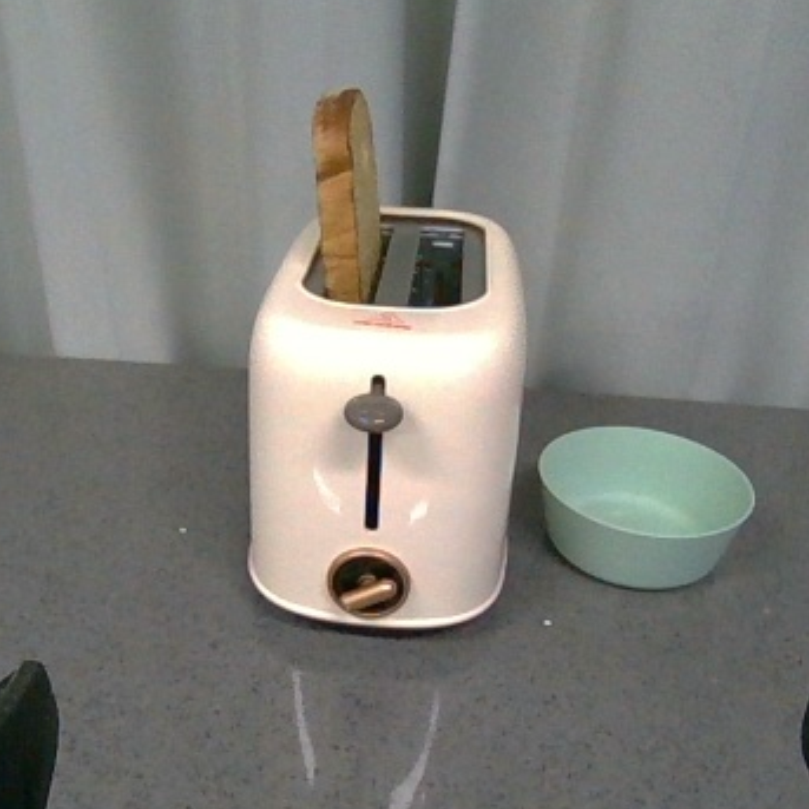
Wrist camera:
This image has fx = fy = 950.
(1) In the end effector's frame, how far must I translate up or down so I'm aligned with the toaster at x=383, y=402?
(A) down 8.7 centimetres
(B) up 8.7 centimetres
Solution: (A) down 8.7 centimetres
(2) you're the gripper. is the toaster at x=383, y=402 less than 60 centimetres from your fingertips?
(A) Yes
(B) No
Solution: (A) Yes
